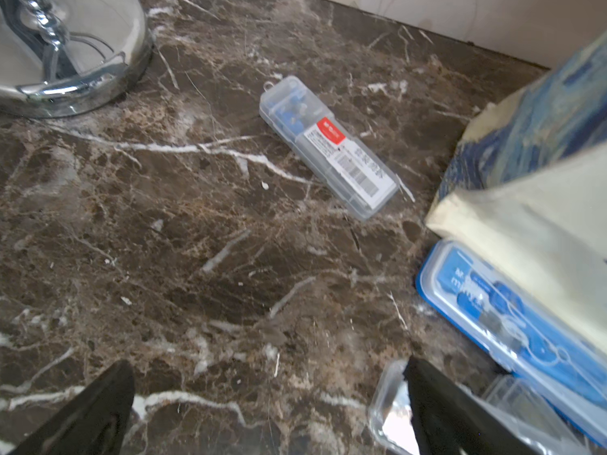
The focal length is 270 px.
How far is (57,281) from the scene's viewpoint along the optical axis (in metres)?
0.15

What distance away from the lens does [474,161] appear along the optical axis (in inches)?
8.58

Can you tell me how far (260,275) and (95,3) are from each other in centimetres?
24.8

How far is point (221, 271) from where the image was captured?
0.18 m

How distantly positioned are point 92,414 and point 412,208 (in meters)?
0.23

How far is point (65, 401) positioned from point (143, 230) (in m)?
0.10

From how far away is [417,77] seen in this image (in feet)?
0.94

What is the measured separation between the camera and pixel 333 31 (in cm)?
28.0

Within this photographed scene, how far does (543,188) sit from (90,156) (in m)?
0.28

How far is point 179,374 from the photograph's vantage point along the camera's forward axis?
0.515 feet

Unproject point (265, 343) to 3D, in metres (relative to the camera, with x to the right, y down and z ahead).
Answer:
(-0.026, 0.070, 0.175)

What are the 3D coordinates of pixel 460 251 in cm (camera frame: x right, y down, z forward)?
(11.2, 1.6, 21.6)

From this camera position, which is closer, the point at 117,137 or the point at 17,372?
the point at 17,372

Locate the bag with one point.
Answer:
(559, 174)

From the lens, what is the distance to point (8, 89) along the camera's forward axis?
0.535 ft

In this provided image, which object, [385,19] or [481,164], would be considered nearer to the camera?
[481,164]

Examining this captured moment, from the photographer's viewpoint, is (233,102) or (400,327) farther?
(233,102)

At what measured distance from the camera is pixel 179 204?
0.613 feet
